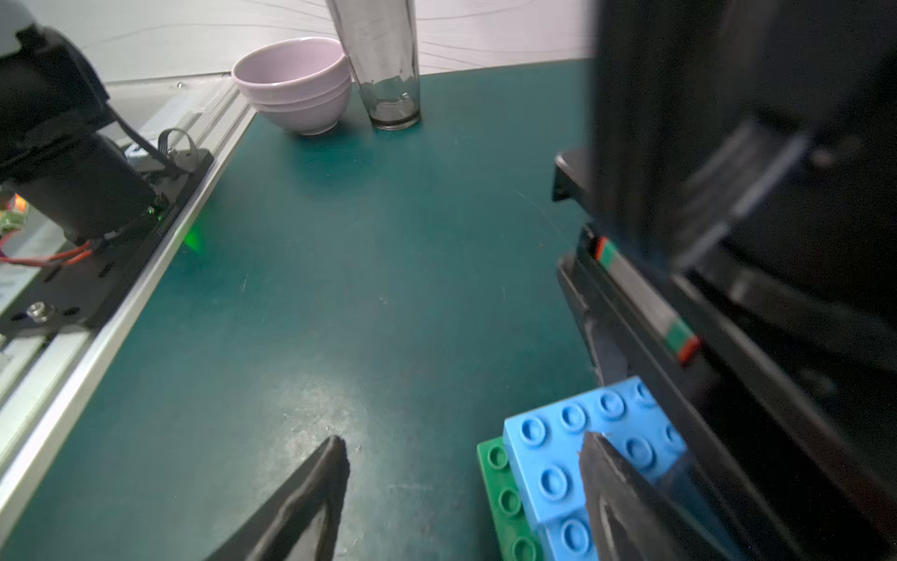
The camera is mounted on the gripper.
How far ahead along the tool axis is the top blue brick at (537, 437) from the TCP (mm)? approx. 25 mm
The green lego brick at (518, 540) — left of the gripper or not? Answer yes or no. no
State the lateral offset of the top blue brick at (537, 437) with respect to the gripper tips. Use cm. 3.0 cm to the right
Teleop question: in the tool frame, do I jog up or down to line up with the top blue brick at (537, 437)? down
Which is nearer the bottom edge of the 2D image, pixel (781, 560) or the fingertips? pixel (781, 560)
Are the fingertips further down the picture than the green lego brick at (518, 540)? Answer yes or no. no
